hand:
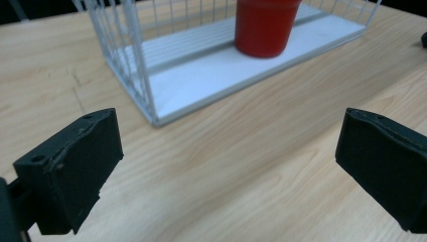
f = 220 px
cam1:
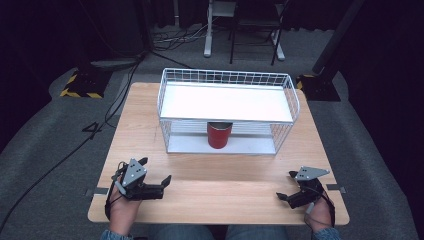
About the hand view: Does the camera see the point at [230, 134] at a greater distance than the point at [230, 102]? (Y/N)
N
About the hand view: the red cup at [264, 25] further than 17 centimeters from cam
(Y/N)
Y
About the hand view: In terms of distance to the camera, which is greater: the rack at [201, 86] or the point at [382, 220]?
the rack at [201, 86]
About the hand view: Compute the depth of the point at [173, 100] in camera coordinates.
roughly 22.8 centimeters
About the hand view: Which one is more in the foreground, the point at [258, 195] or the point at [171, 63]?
the point at [258, 195]
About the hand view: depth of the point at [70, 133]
roughly 6.8 centimeters
